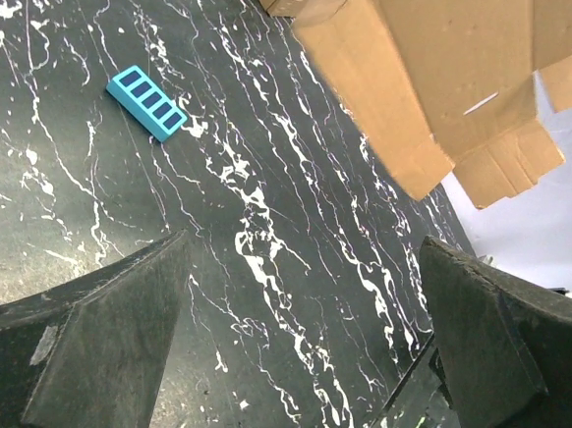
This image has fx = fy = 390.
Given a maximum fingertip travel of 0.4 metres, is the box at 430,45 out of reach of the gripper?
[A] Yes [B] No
B

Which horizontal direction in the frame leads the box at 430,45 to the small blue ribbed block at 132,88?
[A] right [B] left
B

